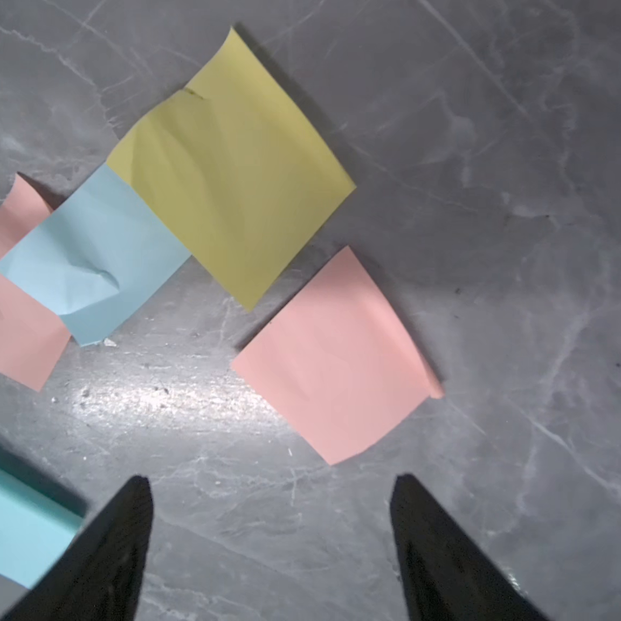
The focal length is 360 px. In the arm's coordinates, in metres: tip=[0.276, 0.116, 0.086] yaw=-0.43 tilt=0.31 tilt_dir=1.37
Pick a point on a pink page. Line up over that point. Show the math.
Pink page: at (338, 360)
Spot straight below the gripper: (275, 376)
Offset right in the image ≈ 0.028 m
Offset up in the image ≈ 0.008 m
Image right, in the arm's axes = (cos(yaw), sin(yaw)) = (cos(-0.43), sin(-0.43)) = (0.909, -0.417)
Image up, in the arm's axes = (-sin(yaw), cos(yaw)) = (0.417, 0.909)
Move = offset right * image right + offset up * image up = 0.028 * (0.909, -0.417) + 0.008 * (0.417, 0.909) = (0.029, -0.004) m
Goal = tip + move = (0.276, 0.116) + (0.029, -0.004) = (0.305, 0.112) m
Length of the move = sqrt(0.029^2 + (-0.004)^2) = 0.029 m
Lined up to begin with (within 0.02 m)? 0.029 >= 0.02, so no
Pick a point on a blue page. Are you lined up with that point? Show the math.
Blue page: at (90, 259)
Spot straight below the gripper: (275, 376)
Offset right in the image ≈ -0.081 m
Offset up in the image ≈ 0.051 m
Image right, in the arm's axes = (cos(yaw), sin(yaw)) = (cos(-0.43), sin(-0.43)) = (0.909, -0.417)
Image up, in the arm's axes = (-sin(yaw), cos(yaw)) = (0.417, 0.909)
Move = offset right * image right + offset up * image up = -0.081 * (0.909, -0.417) + 0.051 * (0.417, 0.909) = (-0.052, 0.080) m
Goal = tip + move = (0.276, 0.116) + (-0.052, 0.080) = (0.224, 0.196) m
Length of the move = sqrt((-0.052)^2 + 0.080^2) = 0.095 m
Lined up (within 0.02 m)? 0.095 >= 0.02, so no
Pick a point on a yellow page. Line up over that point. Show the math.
Yellow page: at (230, 170)
Spot straight below the gripper: (275, 376)
Offset right in the image ≈ -0.019 m
Offset up in the image ≈ 0.086 m
Image right, in the arm's axes = (cos(yaw), sin(yaw)) = (cos(-0.43), sin(-0.43)) = (0.909, -0.417)
Image up, in the arm's axes = (-sin(yaw), cos(yaw)) = (0.417, 0.909)
Move = offset right * image right + offset up * image up = -0.019 * (0.909, -0.417) + 0.086 * (0.417, 0.909) = (0.019, 0.086) m
Goal = tip + move = (0.276, 0.116) + (0.019, 0.086) = (0.295, 0.202) m
Length of the move = sqrt(0.019^2 + 0.086^2) = 0.088 m
Lined up to begin with (within 0.02 m)? 0.088 >= 0.02, so no
